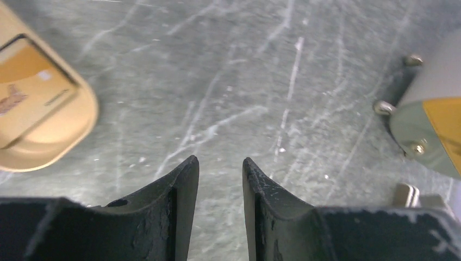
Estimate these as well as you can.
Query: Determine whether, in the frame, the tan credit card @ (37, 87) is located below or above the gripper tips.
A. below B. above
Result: B
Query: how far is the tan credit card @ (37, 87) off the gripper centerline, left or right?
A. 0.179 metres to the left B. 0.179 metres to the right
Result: A
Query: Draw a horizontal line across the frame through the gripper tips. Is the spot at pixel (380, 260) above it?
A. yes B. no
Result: B
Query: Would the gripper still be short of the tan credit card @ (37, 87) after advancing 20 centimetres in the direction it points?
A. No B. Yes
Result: A
